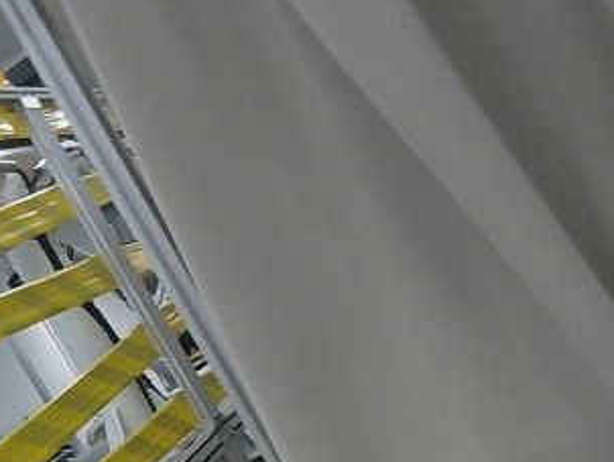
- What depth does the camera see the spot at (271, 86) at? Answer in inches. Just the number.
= 35.9
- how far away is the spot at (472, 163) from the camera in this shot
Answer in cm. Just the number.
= 75.7
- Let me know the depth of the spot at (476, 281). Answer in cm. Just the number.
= 85.0
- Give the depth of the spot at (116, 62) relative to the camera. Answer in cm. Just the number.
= 88.3
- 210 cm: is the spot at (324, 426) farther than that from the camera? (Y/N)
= N.
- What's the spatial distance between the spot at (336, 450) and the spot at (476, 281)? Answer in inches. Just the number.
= 8.1
